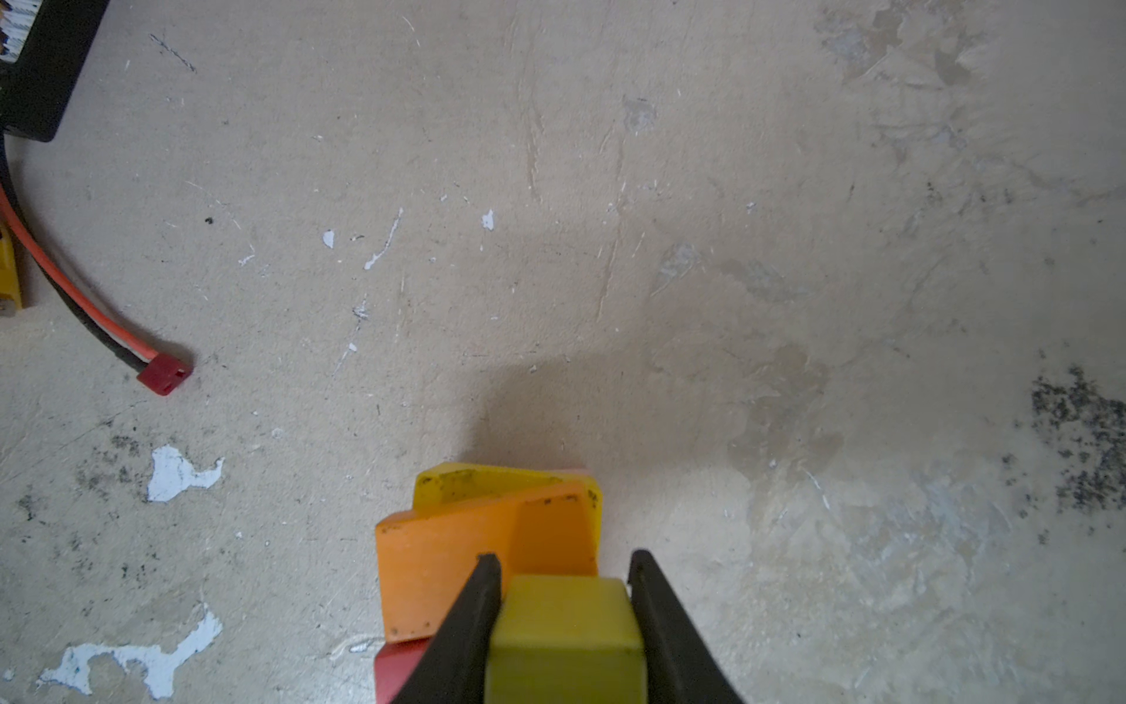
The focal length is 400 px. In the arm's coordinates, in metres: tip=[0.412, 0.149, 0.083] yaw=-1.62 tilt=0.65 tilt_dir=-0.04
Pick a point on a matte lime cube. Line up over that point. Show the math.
Matte lime cube: pixel (563, 640)
Spot straight below the gripper: (557, 576)
Gap right in the picture ≈ 0.001 m
Gap up in the picture ≈ -0.002 m
Picture right, in the arm's axes = (cos(yaw), sin(yaw)) = (cos(-1.62), sin(-1.62)) = (-0.049, -0.999)
Picture up, in the arm's axes = (-sin(yaw), cos(yaw)) = (0.999, -0.049)
Move = gap right × picture right + gap up × picture up = 0.001 × (-0.049, -0.999) + (-0.002) × (0.999, -0.049) = (-0.002, -0.001) m
New position = tip + move = (0.412, 0.149) + (-0.002, -0.001) = (0.410, 0.148) m
Length of the move = √((-0.002)² + (-0.001)²) = 0.002 m
Lined up before moving (within 0.02 m)? 0.002 < 0.02, so yes
